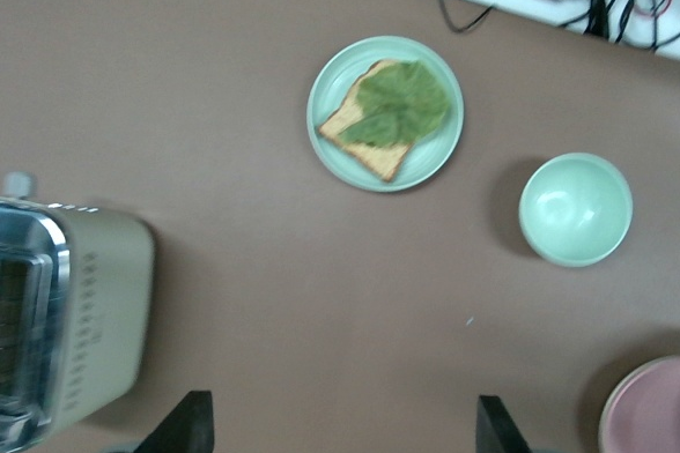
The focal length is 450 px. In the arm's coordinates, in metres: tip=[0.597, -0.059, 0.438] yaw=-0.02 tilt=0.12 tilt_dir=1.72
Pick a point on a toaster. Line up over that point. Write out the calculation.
Toaster: at (75, 262)
Spot straight below the gripper: (373, 304)
Offset right in the picture ≈ -0.298 m
Offset up in the picture ≈ 0.062 m
Picture right, in the arm's axes = (cos(yaw), sin(yaw)) = (cos(-0.02), sin(-0.02)) = (1.000, -0.020)
Picture up, in the arm's axes = (-sin(yaw), cos(yaw)) = (0.020, 1.000)
Move = offset right · picture right + offset up · picture up = -0.298 · (1.000, -0.020) + 0.062 · (0.020, 1.000) = (-0.297, 0.068) m
Target = tip + move = (0.597, -0.059) + (-0.297, 0.068) = (0.300, 0.009) m
Distance to move = √((-0.297)² + 0.068²) = 0.305 m
Lined up to begin with (within 0.02 m)? 0.305 ≥ 0.02, so no
